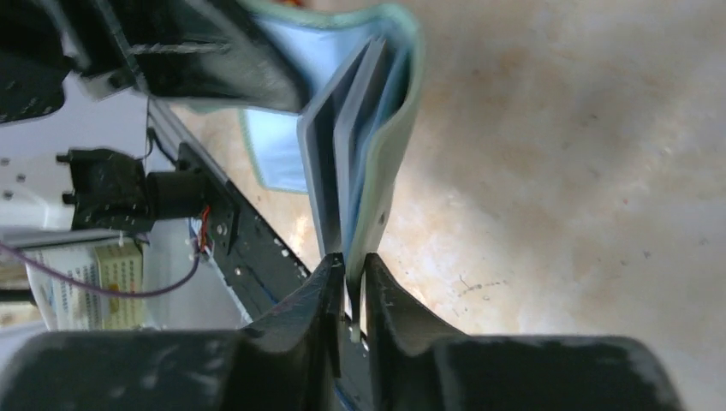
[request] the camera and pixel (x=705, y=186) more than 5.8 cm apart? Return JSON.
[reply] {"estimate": true}
